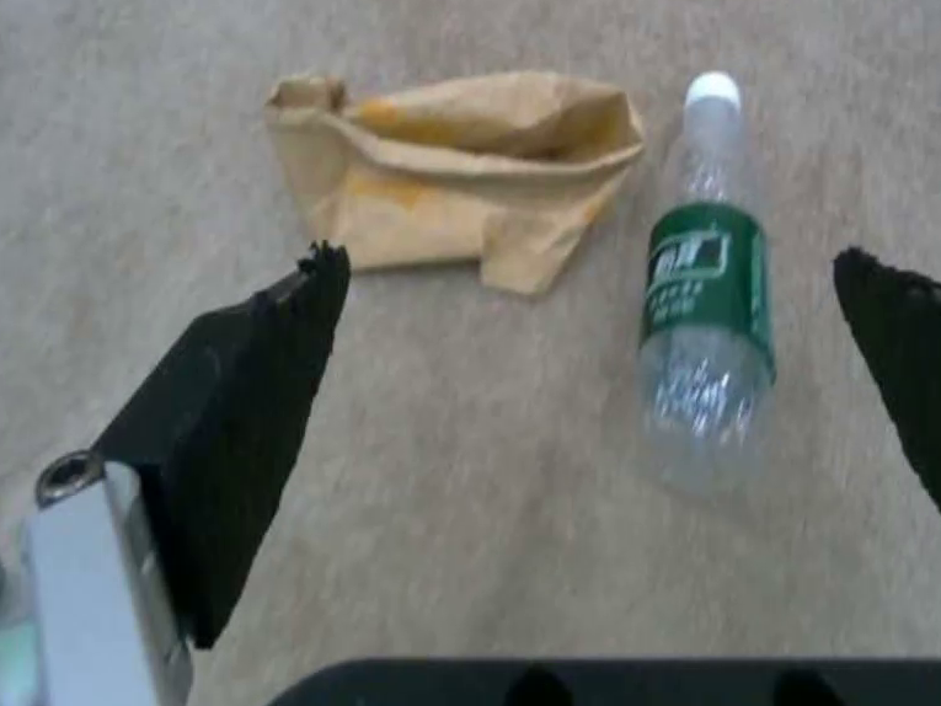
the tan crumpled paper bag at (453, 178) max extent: 6.8 in
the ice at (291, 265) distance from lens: ice not found
